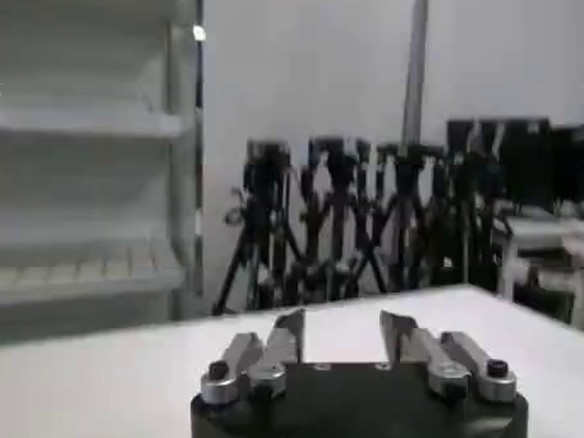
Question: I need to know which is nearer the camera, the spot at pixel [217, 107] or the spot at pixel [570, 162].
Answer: The spot at pixel [217, 107].

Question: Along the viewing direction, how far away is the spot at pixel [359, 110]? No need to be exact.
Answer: 1.8 m.

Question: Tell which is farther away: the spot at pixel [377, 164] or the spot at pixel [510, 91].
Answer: The spot at pixel [510, 91].

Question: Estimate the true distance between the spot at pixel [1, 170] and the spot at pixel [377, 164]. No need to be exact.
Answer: 1.2 m.

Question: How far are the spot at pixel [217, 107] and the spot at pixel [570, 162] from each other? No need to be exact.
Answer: 1.5 m.

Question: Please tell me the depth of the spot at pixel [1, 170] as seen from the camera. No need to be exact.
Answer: 1.2 m.

